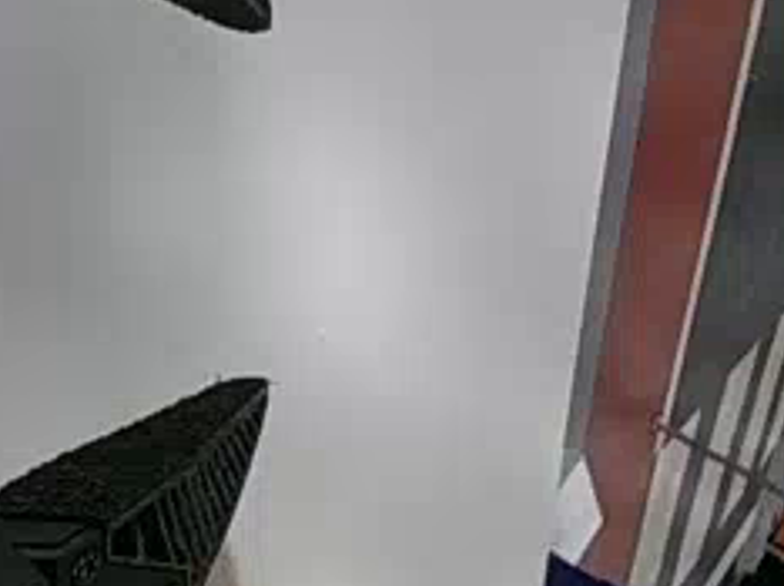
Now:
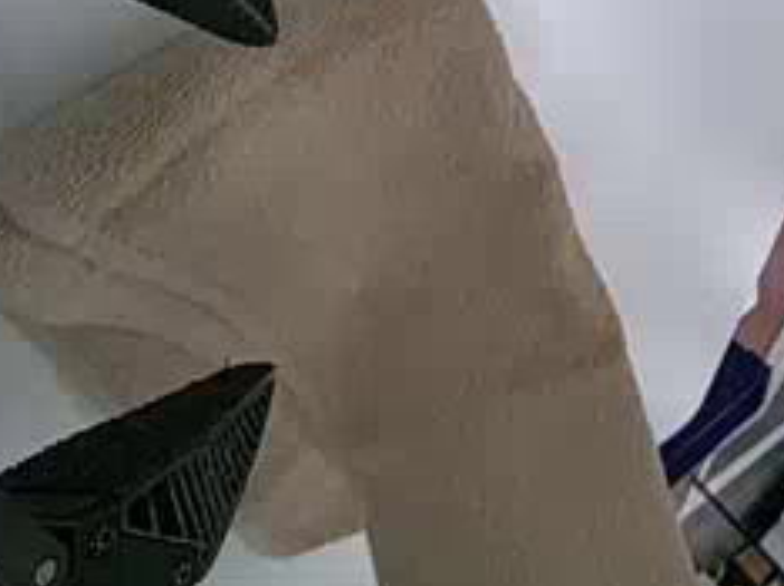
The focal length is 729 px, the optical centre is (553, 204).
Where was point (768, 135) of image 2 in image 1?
[524, 403]
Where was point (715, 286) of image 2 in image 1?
[510, 551]
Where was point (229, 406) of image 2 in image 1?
on the gripper
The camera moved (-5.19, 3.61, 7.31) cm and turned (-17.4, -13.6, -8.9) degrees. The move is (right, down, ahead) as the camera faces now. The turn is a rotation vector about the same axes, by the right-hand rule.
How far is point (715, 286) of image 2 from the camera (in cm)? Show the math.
In image 1: (510, 551)
Lens distortion: small
With the camera's turn undone = (510, 551) rotated by (17.4, 13.6, 8.9) degrees = (648, 312)
Shift in x = 648 − 715 = -67 px
Pixels from centre = 648 − 553 = 95 px
Depth = (focal length × move right − pixels from centre × move ahead) ÷ shift = (729 × (-5.19) − 95 × 7.31) ÷ (-67) = (-3783.51 − 694.45) ÷ (-67) = -4477.96 ÷ (-67) = 66.8 cm
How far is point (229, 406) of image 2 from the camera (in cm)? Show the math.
In image 1: it moves with the camera, so can't triangulate
Depth ≈ 16.8 cm
